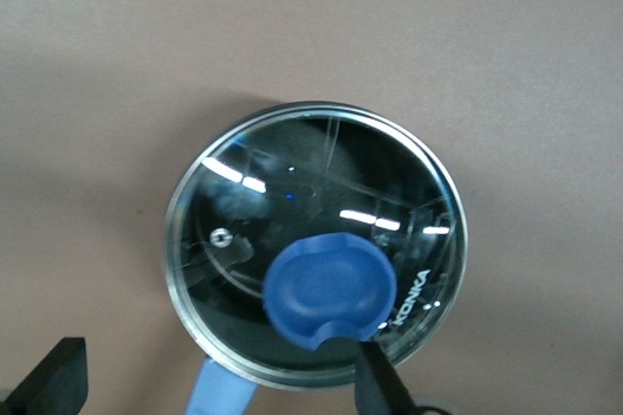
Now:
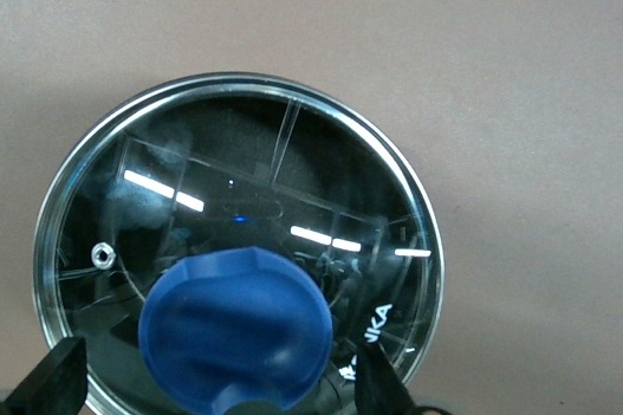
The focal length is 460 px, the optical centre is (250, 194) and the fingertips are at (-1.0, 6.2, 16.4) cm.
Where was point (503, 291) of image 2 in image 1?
[509, 258]
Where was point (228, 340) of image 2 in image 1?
[324, 295]
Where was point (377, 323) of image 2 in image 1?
[419, 283]
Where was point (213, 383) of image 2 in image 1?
[313, 325]
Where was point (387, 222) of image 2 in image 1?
[419, 205]
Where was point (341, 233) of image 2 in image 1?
[382, 214]
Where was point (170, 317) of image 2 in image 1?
[286, 281]
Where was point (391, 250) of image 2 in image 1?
[422, 228]
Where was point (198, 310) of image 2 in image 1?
[305, 275]
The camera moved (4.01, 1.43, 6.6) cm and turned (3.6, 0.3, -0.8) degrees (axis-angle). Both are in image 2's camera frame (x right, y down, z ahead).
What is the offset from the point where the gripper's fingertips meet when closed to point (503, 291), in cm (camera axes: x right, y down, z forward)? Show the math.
In image 1: (509, 258)
Lens distortion: small
Without the rotation = (509, 258) rotated by (-3.6, -0.3, 0.8) degrees = (508, 291)
Disparity in x = 508 - 503 = 5 px, too small to triangulate
Estimated depth ~ 28.3 cm
Right of the camera = (x - centre x) * depth / focal length = (503 - 250) * 28.3 / 460 = 15.6 cm
Down from the camera = (y - centre y) * depth / focal length = (291 - 194) * 28.3 / 460 = 6.0 cm
From the fingertips = (right, down, depth) - fingertips = (15.6, 6.0, 28.3) - (-1.0, 6.2, 16.4) = (16.6, -0.2, 11.9) cm
Between the fingers? no
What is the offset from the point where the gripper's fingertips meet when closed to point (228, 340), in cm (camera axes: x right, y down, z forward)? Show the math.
In image 1: (324, 295)
Lens distortion: small
Without the rotation = (324, 295) rotated by (-3.6, -0.3, 0.8) degrees = (321, 327)
Disparity in x = 321 - 228 = 93 px
Pixels from centre = 321 - 250 = 71 px
Depth = (focal length * move right - pixels from centre * move ahead) / disparity = (460 * 4.01 - 71 * 6.6) / 93 = (1844.6 - 468.6) / 93 = 1376 / 93 = 14.8 cm
Right of the camera = (x - centre x) * depth / focal length = (228 - 250) * 14.8 / 460 = -0.7 cm
Down from the camera = (y - centre y) * depth / focal length = (340 - 194) * 14.8 / 460 = 4.7 cm
From the fingertips = (right, down, depth) - fingertips = (-0.7, 4.7, 14.8) - (-1.0, 6.2, 16.4) = (0.3, -1.5, -1.6) cm
Between the fingers? maybe
